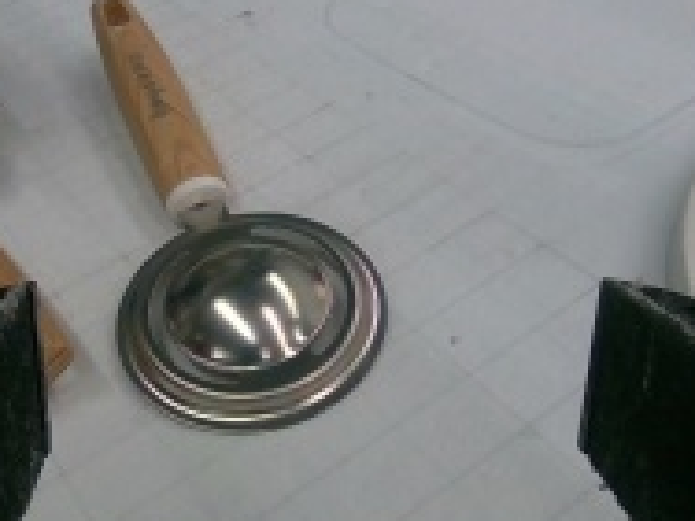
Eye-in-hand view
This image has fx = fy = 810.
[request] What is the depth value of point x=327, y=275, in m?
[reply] 0.223 metres
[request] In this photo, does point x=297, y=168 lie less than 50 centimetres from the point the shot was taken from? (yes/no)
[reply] yes
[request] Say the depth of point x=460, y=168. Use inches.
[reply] 10.4 inches
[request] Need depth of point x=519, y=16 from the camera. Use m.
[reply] 0.328 metres
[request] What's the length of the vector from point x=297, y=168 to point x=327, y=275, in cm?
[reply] 5.8 centimetres
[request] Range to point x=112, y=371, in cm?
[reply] 21.0 centimetres
